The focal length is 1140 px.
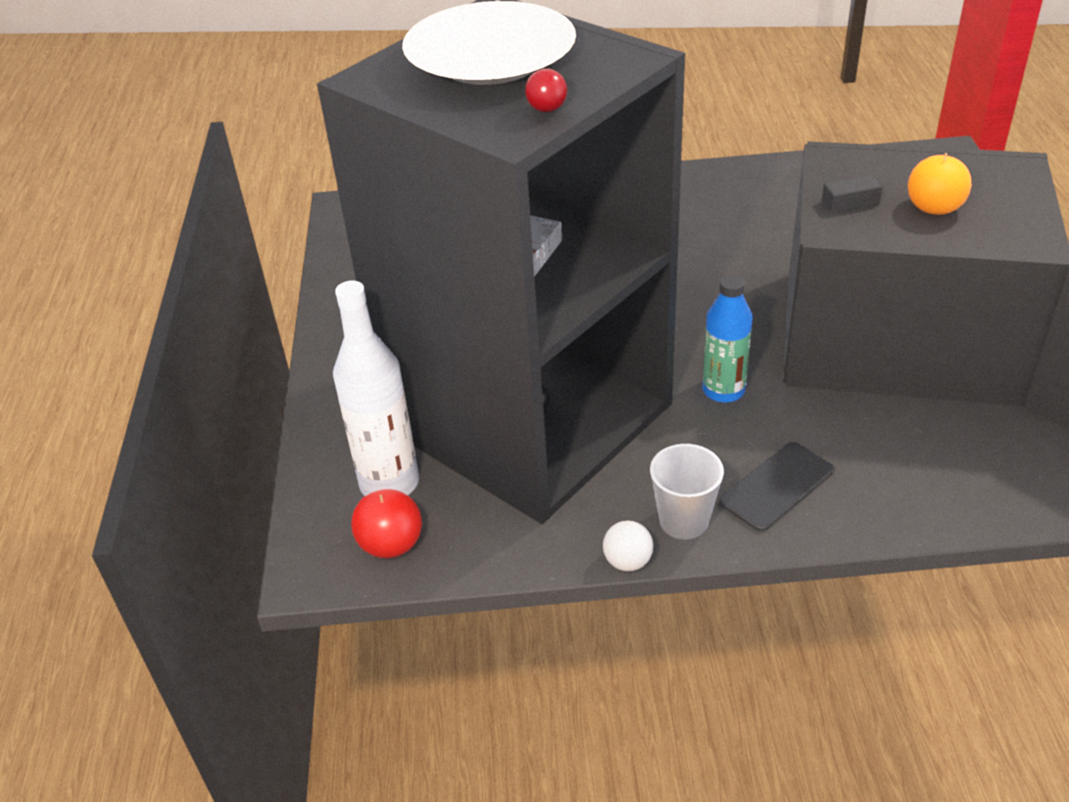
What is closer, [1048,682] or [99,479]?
[1048,682]

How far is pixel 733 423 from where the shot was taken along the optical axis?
1.477m

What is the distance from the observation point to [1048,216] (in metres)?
1.390

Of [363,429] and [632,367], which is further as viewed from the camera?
[632,367]

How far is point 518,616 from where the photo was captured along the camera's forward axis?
229.8 centimetres

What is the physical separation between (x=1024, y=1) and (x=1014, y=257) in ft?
3.888

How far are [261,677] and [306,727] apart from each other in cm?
34.0

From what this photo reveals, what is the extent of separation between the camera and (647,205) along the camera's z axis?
1.312m

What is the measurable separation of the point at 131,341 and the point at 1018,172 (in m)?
2.303

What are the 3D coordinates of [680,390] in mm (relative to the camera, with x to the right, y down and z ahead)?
(196, -14, 1529)

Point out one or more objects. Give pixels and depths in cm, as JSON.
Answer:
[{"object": "bottle", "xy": [372, 401], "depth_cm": 129.5}, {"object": "phone", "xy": [776, 486], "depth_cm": 138.2}]

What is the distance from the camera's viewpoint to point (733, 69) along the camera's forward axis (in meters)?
3.952

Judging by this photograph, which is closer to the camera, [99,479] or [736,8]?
[99,479]

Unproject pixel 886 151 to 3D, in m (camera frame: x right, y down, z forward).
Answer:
(0.470, -0.332, 1.519)

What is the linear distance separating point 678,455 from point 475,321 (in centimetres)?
30.1

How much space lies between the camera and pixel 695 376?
1548 millimetres

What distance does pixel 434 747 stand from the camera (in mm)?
2093

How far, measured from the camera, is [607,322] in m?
1.479
